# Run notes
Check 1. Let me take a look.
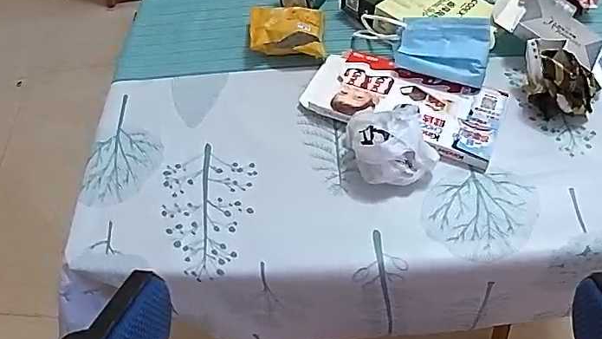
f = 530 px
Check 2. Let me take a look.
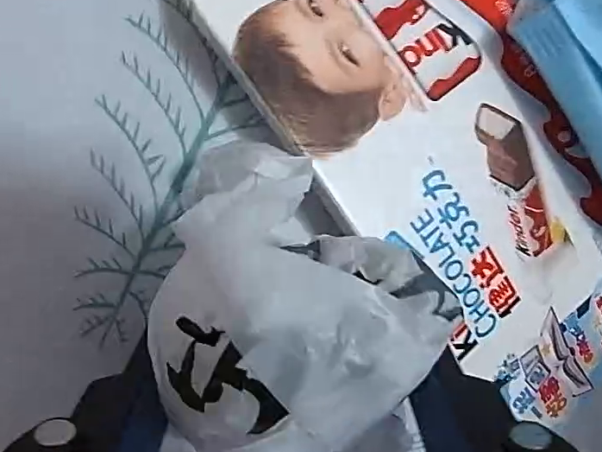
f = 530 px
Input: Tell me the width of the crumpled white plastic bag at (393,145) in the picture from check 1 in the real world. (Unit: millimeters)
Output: 57
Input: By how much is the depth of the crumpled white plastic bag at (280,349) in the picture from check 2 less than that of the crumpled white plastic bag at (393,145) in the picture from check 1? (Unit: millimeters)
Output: 324
